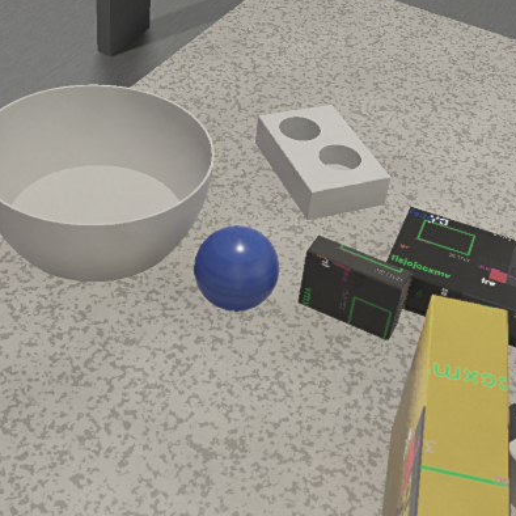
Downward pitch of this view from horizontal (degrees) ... 43
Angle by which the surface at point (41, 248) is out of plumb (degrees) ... 13
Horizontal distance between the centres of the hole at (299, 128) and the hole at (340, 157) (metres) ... 0.036
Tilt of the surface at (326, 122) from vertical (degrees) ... 89
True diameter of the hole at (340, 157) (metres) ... 0.026
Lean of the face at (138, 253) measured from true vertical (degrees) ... 16
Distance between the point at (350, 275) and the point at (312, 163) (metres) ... 0.109
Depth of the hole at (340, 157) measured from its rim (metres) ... 0.015
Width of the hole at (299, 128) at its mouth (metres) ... 0.026
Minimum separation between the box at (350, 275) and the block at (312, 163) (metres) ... 0.056
